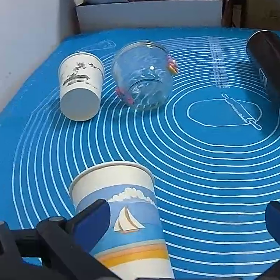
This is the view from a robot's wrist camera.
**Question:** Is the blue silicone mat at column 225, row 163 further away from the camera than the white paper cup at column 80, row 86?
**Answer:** no

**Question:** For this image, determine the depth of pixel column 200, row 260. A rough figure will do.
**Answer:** The camera is 20 cm from pixel column 200, row 260.

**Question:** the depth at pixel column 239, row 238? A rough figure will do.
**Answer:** The depth is 20 cm.

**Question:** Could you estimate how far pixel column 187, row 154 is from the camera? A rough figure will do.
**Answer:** 29 cm or so.

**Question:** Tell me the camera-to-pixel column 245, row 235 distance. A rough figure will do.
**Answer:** 21 cm or so.

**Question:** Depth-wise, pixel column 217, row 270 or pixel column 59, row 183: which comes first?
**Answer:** Pixel column 217, row 270 is closer to the camera.

